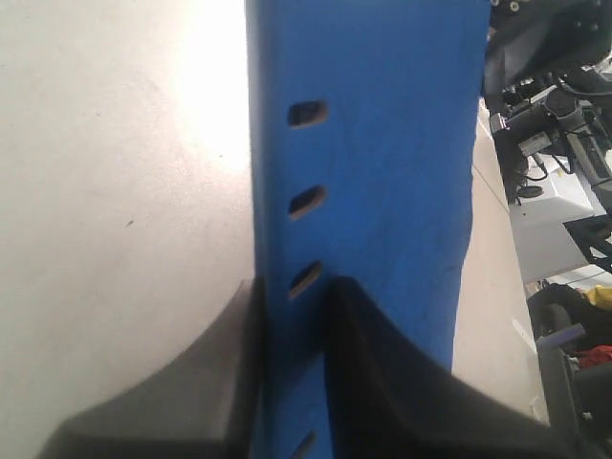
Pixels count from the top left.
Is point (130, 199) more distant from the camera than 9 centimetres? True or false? true
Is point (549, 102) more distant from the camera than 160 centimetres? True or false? false
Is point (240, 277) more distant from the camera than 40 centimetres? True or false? false
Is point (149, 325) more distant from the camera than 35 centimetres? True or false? false
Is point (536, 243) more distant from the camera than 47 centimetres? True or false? true
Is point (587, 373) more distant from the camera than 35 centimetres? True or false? true
